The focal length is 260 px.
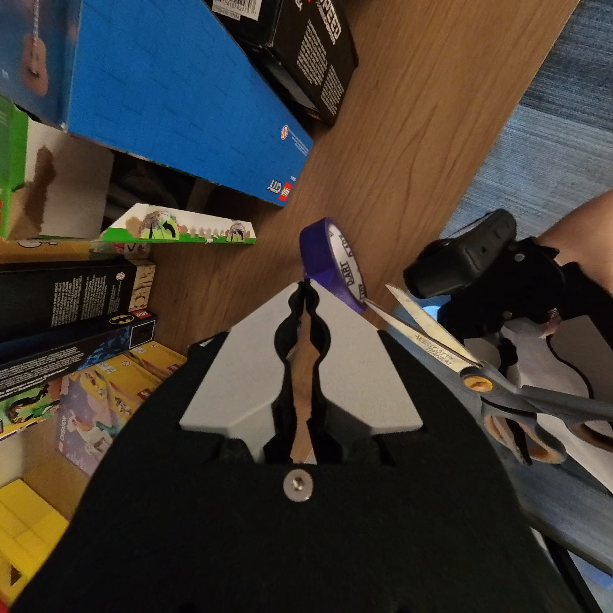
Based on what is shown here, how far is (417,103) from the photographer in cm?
24.3

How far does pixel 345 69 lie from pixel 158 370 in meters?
0.410

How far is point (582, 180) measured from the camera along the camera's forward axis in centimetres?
106.9

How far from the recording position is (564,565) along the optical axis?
1303mm

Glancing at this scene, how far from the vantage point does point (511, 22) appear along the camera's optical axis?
0.693 feet

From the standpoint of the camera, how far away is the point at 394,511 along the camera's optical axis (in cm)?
4.7

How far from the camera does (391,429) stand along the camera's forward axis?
6.4 centimetres

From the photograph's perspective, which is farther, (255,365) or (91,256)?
(91,256)

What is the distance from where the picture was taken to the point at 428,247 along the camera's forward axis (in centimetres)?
16.2

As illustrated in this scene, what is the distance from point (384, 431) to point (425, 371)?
0.084 feet

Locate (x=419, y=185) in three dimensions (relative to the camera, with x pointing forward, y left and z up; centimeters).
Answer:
(25.6, -11.2, 12.0)

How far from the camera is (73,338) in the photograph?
0.297 metres

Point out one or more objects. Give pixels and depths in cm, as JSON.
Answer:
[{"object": "big blue box", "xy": [172, 99], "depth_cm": 13.1}, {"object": "purple tape roll", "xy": [323, 262], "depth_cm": 15.8}, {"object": "black box", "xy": [308, 43], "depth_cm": 17.2}, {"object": "scissors", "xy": [431, 341], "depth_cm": 17.4}, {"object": "wooden table", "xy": [414, 132], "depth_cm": 24.9}]

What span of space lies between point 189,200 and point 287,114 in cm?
14.1

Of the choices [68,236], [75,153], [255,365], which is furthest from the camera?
[68,236]

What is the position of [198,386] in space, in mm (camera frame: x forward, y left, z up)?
(75, 32, -23)

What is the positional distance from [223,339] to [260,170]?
0.187 meters

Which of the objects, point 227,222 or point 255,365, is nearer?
point 255,365
